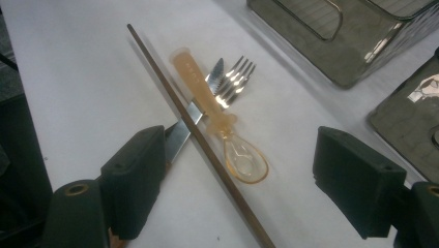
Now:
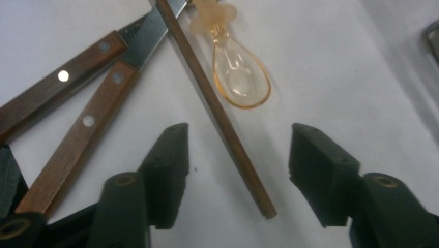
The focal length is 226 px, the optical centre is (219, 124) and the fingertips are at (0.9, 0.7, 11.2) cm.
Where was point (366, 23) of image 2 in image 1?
[326, 115]
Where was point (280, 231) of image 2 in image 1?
out of view
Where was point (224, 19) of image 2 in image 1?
[228, 122]
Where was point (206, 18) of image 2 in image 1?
[216, 123]
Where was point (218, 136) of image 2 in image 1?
[233, 208]
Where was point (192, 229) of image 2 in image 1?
out of view
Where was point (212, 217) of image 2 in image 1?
out of view
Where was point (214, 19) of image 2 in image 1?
[222, 123]
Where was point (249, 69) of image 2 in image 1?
[250, 155]
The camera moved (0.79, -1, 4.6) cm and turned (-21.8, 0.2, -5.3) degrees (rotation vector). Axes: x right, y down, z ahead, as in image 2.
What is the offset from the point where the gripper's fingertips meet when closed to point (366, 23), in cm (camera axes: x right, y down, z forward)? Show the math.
Match in image 1: (326, 115)
Lens distortion: small
Corrected for the turn = (326, 115) rotated by (21.8, -0.2, 5.3) degrees = (339, 35)
Disparity in x = 339 - 366 = -27 px
Pixels from centre = 339 - 219 = 120 px
Depth = (focal length * move right - pixels from centre * move ahead) / disparity = (226 * 0.79 - 120 * 4.6) / (-27) = (178.54 - 552) / (-27) = -373.46 / (-27) = 13.8 cm
Right of the camera = (x - centre x) * depth / focal length = (366 - 219) * 13.8 / 226 = 9.0 cm
Down from the camera = (y - centre y) * depth / focal length = (23 - 124) * 13.8 / 226 = -6.2 cm
From the fingertips = (right, down, depth) - fingertips = (9.0, -6.2, 13.8) - (0.9, 0.7, 11.2) = (8.1, -6.9, 2.6) cm
Between the fingers? no
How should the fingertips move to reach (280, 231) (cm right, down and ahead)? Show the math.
Match in image 1: out of view, so can't triangulate
Estimated depth ≈ 12.4 cm
Right of the camera = (x - centre x) * depth / focal length = (280 - 219) * 12.4 / 226 = 3.3 cm
Down from the camera = (y - centre y) * depth / focal length = (231 - 124) * 12.4 / 226 = 5.9 cm
From the fingertips = (right, down, depth) - fingertips = (3.3, 5.9, 12.4) - (0.9, 0.7, 11.2) = (2.4, 5.2, 1.2) cm
Between the fingers? no
